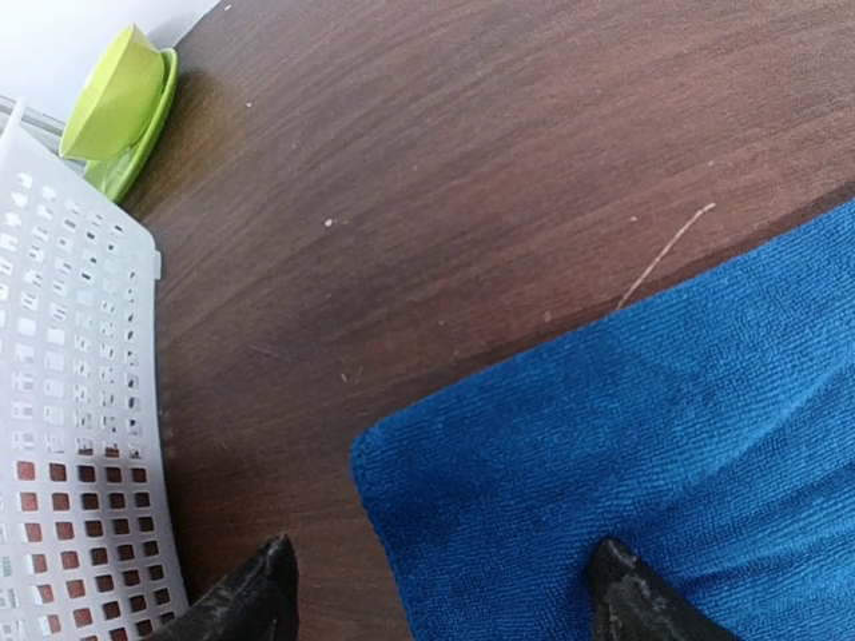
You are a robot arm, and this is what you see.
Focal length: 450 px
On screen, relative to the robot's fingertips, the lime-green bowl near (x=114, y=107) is higher.
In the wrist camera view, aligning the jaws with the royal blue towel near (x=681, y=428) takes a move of 5.3 cm right and 3.1 cm up.
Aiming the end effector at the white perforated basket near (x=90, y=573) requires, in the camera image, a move down.
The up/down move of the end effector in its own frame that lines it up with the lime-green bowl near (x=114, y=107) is 13.4 cm up.
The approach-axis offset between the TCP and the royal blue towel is 1.0 cm.
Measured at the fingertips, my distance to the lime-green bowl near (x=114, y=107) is 32.3 cm.
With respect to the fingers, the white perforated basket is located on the left.
